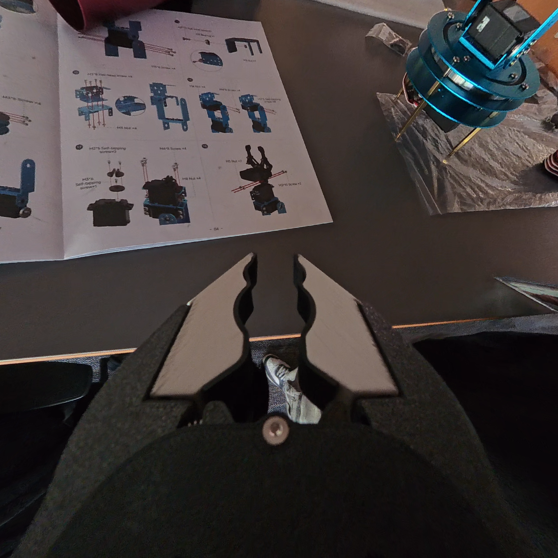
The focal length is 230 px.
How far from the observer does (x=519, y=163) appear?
0.302m

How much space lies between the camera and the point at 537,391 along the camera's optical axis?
20.6 cm

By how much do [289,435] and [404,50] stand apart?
1.597 feet

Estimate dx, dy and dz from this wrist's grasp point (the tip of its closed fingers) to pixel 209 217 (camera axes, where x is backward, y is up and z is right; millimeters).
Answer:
(-42, 36, -57)

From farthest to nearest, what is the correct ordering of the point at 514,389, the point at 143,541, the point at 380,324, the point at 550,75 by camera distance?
the point at 550,75 > the point at 514,389 > the point at 380,324 > the point at 143,541

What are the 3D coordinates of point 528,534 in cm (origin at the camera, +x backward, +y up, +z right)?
(-14.7, -16.1, 15.7)

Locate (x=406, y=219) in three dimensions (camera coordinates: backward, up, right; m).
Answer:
(-0.237, 0.060, 0.129)

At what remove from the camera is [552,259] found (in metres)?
0.259

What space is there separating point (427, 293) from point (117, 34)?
0.394 meters

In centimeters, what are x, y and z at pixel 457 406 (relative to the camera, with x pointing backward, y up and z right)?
(-6.0, -3.3, 4.6)

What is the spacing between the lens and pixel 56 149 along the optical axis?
0.601 ft

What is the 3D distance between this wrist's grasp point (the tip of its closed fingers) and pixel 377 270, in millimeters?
107

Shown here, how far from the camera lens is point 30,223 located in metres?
0.162

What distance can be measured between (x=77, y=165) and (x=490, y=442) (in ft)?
1.297

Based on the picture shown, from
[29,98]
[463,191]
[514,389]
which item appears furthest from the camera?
[463,191]

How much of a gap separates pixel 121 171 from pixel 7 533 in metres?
0.659

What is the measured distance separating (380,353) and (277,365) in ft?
2.623

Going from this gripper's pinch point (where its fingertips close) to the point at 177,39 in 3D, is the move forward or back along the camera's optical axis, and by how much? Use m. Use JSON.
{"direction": "forward", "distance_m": 0.098}

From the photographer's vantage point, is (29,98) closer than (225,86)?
Yes

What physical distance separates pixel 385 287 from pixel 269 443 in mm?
187

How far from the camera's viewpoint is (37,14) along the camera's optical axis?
216 mm

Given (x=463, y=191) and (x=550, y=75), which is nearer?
(x=463, y=191)

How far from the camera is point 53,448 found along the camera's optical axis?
499 mm

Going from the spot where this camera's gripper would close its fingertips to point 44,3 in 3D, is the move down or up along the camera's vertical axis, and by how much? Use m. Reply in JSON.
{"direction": "up", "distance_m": 0.248}

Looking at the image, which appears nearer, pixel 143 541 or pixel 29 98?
pixel 143 541

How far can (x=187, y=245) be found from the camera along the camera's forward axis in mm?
184

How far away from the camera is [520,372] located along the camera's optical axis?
223mm
